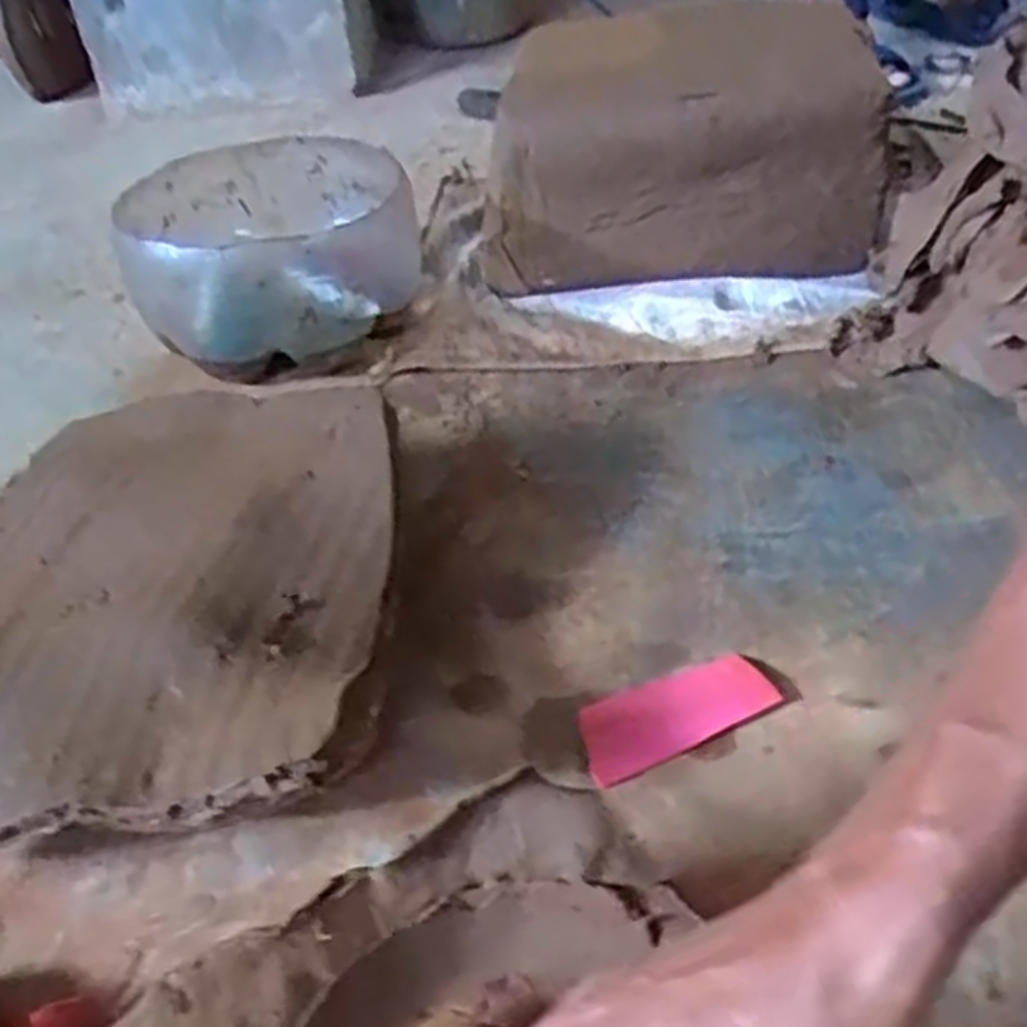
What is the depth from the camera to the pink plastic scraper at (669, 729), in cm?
56.2
